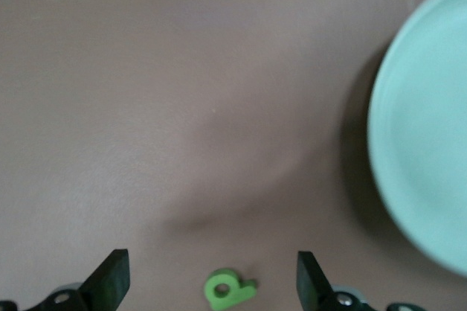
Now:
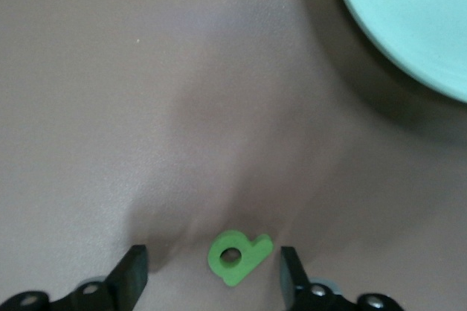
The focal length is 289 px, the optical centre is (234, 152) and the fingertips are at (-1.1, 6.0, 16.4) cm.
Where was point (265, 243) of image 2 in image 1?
[250, 289]
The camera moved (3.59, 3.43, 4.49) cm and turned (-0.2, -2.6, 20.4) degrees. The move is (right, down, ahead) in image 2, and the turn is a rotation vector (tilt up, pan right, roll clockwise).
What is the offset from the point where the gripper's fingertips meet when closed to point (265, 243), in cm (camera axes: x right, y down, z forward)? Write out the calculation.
Same point in image 1: (250, 289)
Lens distortion: small
Corrected for the turn = (250, 289) rotated by (0.2, 2.6, -20.4) degrees = (310, 272)
Shift in x = 310 - 265 = 45 px
Pixels from centre = 310 - 234 = 76 px
Depth = (focal length × move right - pixels from centre × move ahead) / shift = (289 × 3.59 - 76 × 4.49) / 45 = (1037.51 - 341.24) / 45 = 696.27 / 45 = 15.5 cm
Right of the camera = (x - centre x) × depth / focal length = (265 - 234) × 15.5 / 289 = 1.7 cm
Down from the camera = (y - centre y) × depth / focal length = (243 - 152) × 15.5 / 289 = 4.9 cm
Offset = (right, down, depth) - fingertips = (1.7, 4.9, 15.5) - (-1.1, 6.0, 16.4) = (2.8, -1.1, -0.9) cm
If I closed now, would that point be between the fingertips? maybe
